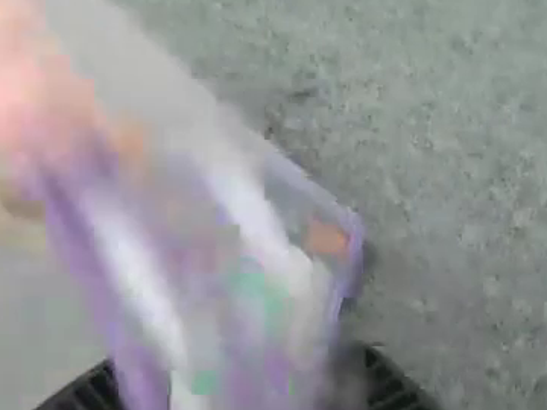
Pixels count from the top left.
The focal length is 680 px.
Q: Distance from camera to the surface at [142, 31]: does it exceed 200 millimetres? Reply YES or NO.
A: YES
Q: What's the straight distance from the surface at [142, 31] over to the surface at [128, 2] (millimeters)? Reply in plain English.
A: I get 15 millimetres.
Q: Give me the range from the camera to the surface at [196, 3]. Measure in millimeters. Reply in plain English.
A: Roughly 284 millimetres from the viewpoint.
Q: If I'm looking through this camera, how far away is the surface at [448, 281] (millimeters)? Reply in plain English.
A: About 247 millimetres from the camera.
